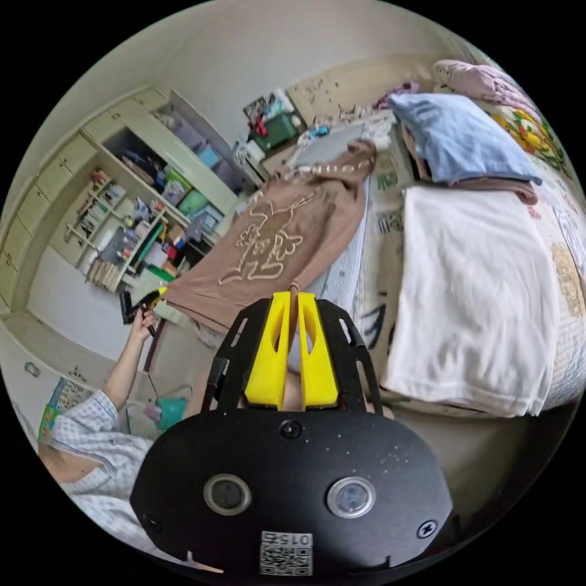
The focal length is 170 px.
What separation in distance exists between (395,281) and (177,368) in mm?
2390

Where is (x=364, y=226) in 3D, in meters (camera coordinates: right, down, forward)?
(0.198, -0.193, 0.420)

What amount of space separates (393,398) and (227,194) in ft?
11.141

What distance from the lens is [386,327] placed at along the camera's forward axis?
285 millimetres

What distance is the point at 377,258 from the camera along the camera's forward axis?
359mm

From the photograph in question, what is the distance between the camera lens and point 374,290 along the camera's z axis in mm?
331

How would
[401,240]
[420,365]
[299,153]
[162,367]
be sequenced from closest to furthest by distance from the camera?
[420,365] < [401,240] < [299,153] < [162,367]

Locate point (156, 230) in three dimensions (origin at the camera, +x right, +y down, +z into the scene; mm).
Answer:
(-1942, -972, 1944)

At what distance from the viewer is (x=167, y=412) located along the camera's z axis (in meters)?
1.118

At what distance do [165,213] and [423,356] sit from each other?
297.5 centimetres

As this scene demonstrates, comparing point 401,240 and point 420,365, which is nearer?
point 420,365

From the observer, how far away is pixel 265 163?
186.4 cm

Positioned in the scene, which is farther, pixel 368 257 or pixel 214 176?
pixel 214 176

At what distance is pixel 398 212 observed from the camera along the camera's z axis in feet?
1.222

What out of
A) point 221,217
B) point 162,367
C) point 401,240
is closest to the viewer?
point 401,240

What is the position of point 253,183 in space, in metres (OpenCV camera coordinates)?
(-0.741, -2.218, 2.898)

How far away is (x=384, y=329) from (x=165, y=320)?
3350 millimetres

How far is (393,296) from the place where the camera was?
303mm

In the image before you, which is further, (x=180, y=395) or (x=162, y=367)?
(x=162, y=367)

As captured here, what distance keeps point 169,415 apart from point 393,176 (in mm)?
2179

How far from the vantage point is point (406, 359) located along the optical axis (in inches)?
8.51

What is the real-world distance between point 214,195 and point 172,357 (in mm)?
2592

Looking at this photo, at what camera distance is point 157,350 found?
237.4 centimetres
